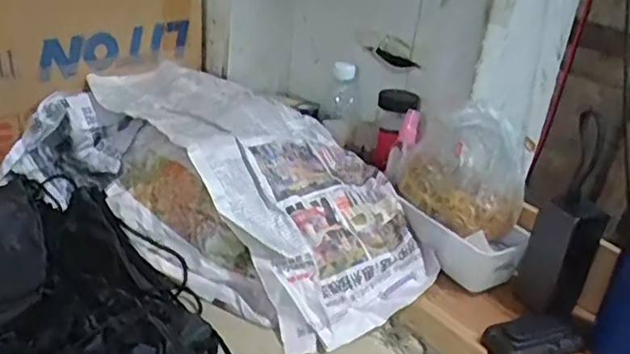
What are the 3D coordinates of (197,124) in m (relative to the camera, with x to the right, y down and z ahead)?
(-0.133, -0.060, 0.702)

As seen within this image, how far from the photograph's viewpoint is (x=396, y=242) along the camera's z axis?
706mm

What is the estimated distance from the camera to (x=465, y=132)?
713mm

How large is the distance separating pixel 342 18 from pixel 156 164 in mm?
355

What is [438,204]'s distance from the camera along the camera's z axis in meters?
0.704

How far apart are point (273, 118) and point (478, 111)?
23.7 centimetres

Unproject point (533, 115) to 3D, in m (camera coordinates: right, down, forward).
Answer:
(0.306, -0.085, 0.867)

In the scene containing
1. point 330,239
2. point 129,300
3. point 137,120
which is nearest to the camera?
point 129,300

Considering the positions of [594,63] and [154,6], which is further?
[594,63]

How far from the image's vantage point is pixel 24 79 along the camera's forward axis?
76.0 centimetres

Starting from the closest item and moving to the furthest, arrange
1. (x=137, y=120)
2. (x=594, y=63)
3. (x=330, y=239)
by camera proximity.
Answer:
(x=330, y=239) < (x=137, y=120) < (x=594, y=63)

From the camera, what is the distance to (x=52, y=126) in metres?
0.787

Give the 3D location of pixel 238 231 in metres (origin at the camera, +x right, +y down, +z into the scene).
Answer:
(-0.078, 0.056, 0.635)

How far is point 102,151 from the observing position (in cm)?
77.3

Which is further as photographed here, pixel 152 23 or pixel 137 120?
pixel 152 23

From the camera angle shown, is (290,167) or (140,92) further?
(140,92)

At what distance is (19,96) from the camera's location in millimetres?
767

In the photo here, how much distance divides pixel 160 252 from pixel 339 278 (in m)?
0.198

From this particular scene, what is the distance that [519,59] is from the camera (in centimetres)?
80.6

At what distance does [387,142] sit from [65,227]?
0.410m

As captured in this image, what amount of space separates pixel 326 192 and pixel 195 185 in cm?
14.4

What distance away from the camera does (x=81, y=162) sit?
77.5cm

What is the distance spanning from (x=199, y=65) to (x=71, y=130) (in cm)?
22.0
